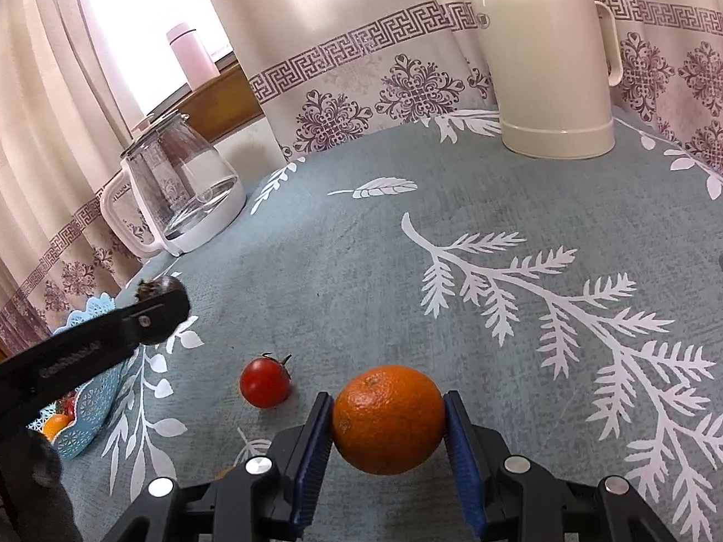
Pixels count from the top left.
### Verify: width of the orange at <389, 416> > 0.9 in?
Yes.

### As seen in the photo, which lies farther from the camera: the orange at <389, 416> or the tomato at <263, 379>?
Comparing how far the orange at <389, 416> and the tomato at <263, 379> are from the camera, the farther is the tomato.

